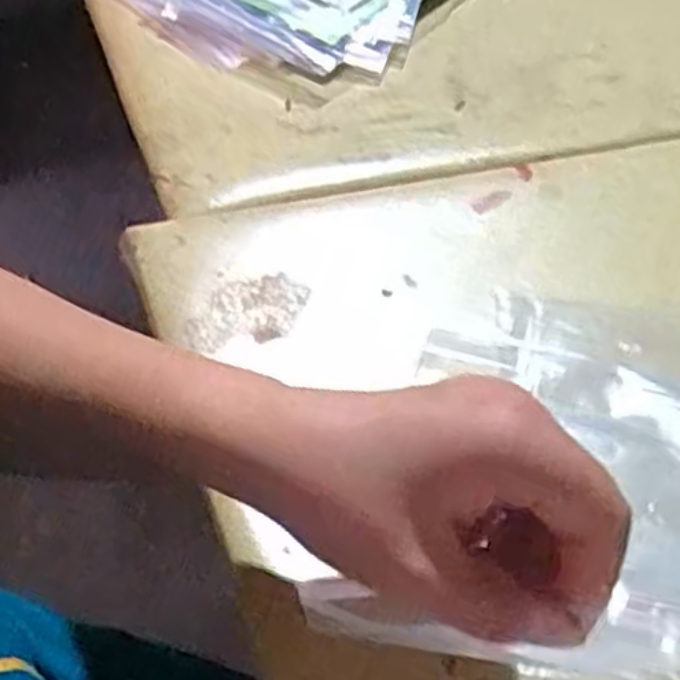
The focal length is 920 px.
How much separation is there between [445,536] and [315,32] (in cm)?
44.4

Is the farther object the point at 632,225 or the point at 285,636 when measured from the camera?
the point at 632,225

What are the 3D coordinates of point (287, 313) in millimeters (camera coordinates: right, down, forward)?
(-27, -13, 475)

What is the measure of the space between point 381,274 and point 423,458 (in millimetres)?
228

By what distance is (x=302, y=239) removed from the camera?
0.515 metres

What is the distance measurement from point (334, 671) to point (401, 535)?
0.103 metres

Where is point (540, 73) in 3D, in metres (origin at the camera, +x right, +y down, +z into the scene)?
(0.135, -0.181, 0.672)

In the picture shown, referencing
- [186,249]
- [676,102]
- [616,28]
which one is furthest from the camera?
[616,28]

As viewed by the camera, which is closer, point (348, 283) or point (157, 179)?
point (348, 283)

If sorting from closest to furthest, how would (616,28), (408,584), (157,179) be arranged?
(408,584)
(157,179)
(616,28)

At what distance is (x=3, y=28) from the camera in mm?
1823

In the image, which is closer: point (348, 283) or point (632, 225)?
point (348, 283)

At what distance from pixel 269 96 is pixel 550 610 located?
0.416m

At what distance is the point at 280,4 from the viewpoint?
647 millimetres

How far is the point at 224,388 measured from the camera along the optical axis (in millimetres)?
326

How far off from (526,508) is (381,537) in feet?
0.148

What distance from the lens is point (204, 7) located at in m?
0.652

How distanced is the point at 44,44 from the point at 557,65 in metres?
1.375

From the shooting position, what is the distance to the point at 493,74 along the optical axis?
0.663 meters

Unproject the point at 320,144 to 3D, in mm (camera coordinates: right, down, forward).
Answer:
(-14, -120, 588)

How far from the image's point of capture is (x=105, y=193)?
1858 millimetres

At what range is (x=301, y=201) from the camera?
543 mm

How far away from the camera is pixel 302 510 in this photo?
11.76 inches
